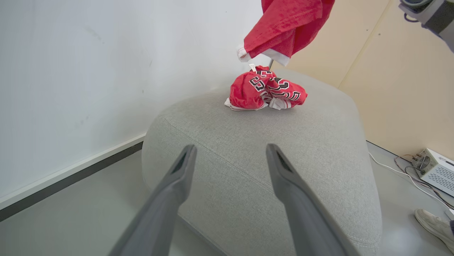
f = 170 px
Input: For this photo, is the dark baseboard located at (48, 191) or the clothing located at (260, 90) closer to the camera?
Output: It looks like the clothing is nearer.
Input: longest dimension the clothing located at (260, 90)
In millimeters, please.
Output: I'd guess 179 mm.
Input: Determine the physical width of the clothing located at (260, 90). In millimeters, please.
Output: Probably around 105 mm.
